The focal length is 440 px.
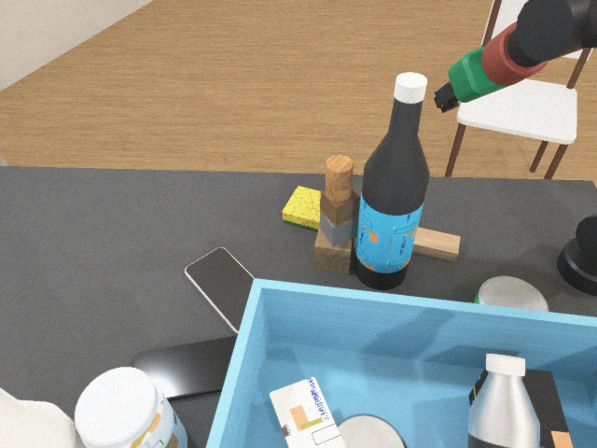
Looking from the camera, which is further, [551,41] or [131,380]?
[551,41]

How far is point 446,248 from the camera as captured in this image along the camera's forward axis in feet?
2.14

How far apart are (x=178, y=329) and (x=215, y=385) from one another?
0.10 m

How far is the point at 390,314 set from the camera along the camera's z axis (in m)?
0.48

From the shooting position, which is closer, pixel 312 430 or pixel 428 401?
pixel 312 430

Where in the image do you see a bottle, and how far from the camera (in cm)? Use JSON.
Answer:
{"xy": [393, 191], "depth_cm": 49.2}

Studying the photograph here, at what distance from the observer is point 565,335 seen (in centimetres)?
46.0

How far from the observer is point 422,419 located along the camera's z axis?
1.632ft

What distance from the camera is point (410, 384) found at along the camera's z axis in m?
0.53

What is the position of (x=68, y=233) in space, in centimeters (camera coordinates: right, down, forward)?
(-37.5, 1.6, 72.1)

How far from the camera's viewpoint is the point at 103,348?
57.6 cm

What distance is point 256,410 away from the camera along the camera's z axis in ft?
1.67

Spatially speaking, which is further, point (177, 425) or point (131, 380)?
point (177, 425)

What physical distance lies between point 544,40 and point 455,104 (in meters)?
0.29

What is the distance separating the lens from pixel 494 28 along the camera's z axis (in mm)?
1859

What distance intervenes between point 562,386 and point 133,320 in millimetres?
543

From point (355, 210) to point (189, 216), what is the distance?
0.30 metres

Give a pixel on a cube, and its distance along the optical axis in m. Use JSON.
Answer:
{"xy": [332, 255], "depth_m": 0.625}

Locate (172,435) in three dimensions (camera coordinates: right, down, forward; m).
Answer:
(-0.124, 0.207, 0.434)

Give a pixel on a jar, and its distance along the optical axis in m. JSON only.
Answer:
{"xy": [127, 413], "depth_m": 0.386}
